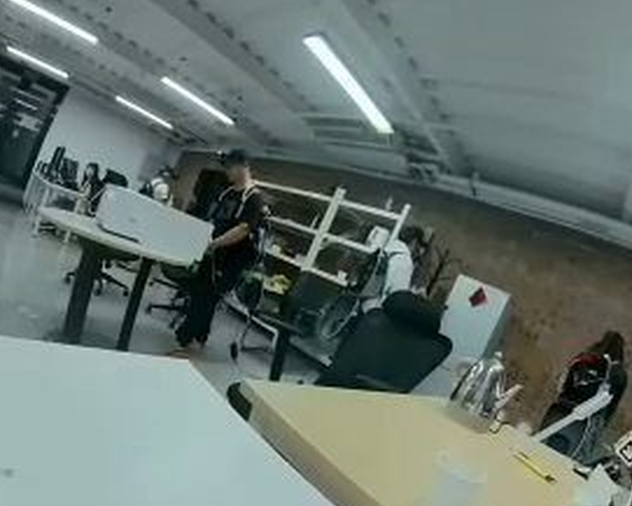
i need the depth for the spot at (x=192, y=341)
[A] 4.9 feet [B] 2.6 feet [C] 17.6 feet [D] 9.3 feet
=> [D]
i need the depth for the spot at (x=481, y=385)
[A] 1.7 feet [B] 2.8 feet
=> [B]
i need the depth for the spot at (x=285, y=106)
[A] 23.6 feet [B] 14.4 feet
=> [B]
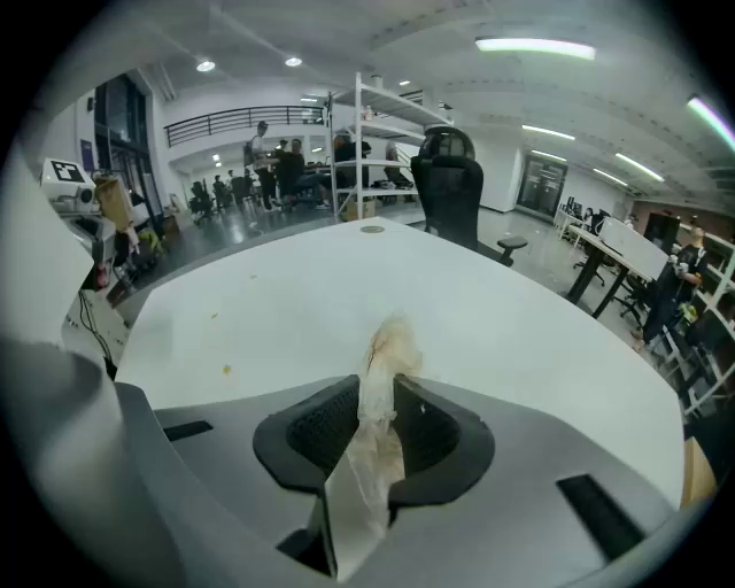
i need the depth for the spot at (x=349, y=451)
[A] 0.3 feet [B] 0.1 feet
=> [A]
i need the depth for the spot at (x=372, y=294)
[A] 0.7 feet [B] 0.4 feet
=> [A]
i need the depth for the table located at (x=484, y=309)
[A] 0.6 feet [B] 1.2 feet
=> [A]
